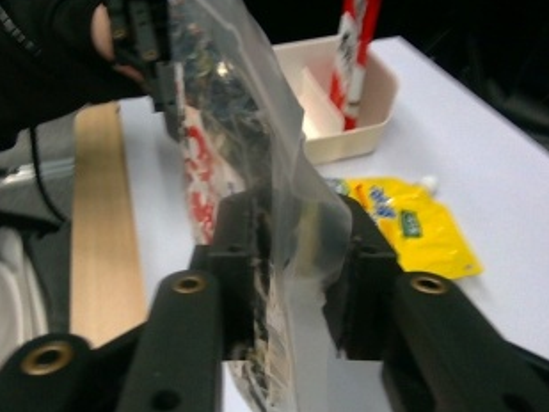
In the real scene, the surface at 526,261 and the surface at 510,253 are separated by 0.015 metres, point to point.
The scene depth at the surface at 370,32 is 0.368 metres.
The scene depth at the surface at 526,261 is 0.385 metres.
In the depth comparison of the surface at 452,272 and the surface at 119,169, the closer one is the surface at 452,272.
